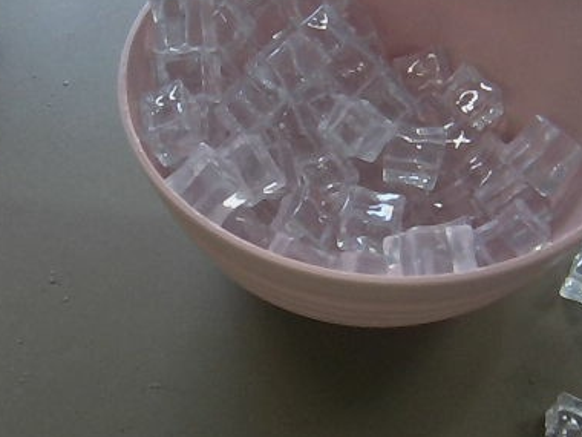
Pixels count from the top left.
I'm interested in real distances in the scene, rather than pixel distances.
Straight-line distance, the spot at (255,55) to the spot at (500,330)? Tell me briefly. Just about 15.8 centimeters.
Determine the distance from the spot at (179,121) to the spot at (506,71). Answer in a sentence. That's roughly 14.7 centimeters.
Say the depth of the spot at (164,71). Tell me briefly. Roughly 28.6 centimeters.
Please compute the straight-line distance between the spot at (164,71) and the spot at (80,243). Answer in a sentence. It's about 10.2 centimeters.
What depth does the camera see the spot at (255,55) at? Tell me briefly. Looks like 31.6 centimeters.
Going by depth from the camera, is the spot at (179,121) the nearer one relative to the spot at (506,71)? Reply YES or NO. YES.
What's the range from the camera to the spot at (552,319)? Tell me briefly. 31.4 centimeters from the camera.
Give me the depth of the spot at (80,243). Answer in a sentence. The depth is 33.8 centimeters.
